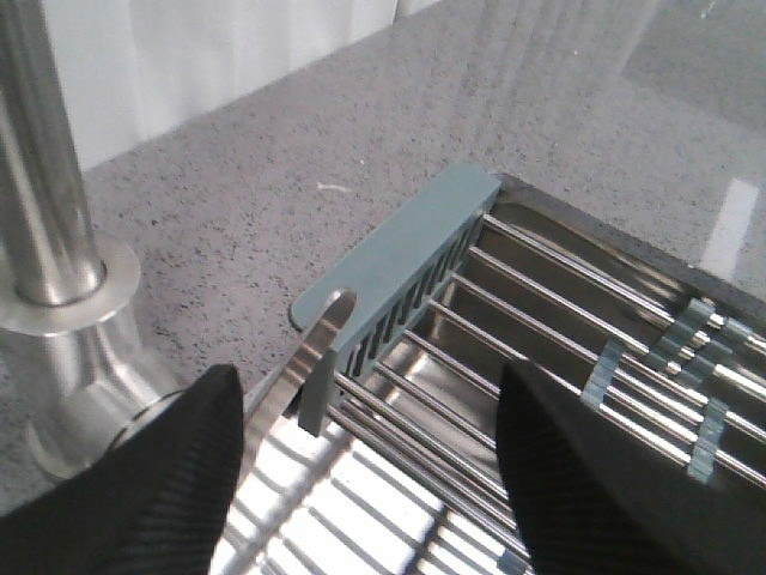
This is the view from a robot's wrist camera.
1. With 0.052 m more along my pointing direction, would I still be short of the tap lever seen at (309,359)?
yes
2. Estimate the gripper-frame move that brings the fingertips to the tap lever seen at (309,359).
It's 0.7 in to the left, 1.1 in down and 2.7 in forward.
